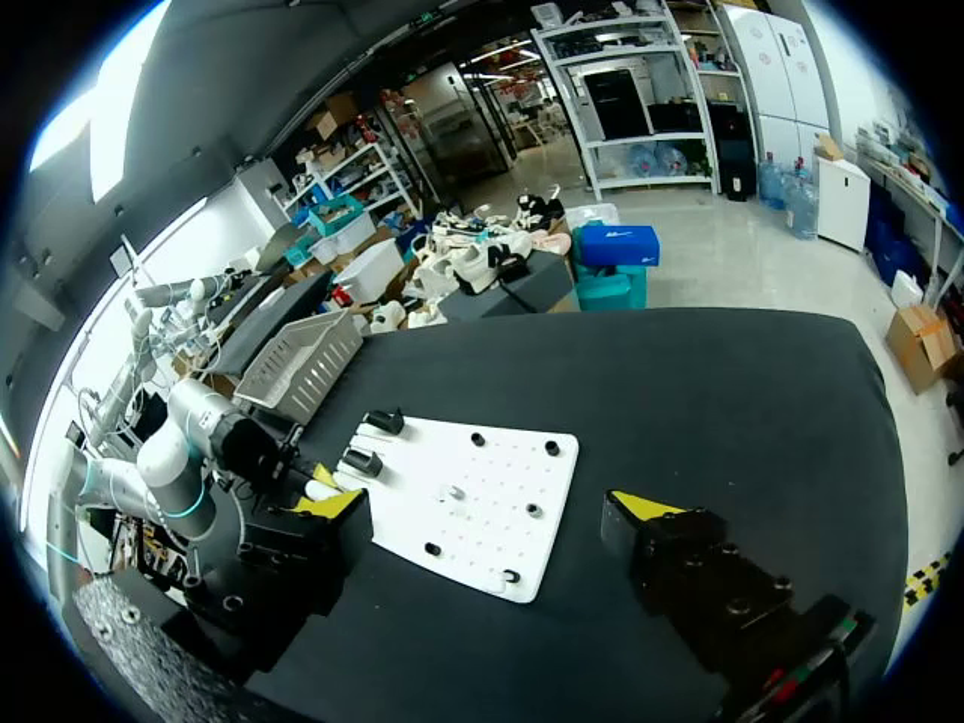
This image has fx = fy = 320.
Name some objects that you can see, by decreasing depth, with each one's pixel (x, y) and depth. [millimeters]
white plastic bin: [351, 237]; 2354 mm
teal plastic bin: [315, 214]; 2108 mm
white plastic bin: [368, 277]; 1678 mm
blue box: [601, 246]; 1131 mm
gray plastic basket: [312, 366]; 509 mm
white pegboard: [481, 508]; 276 mm

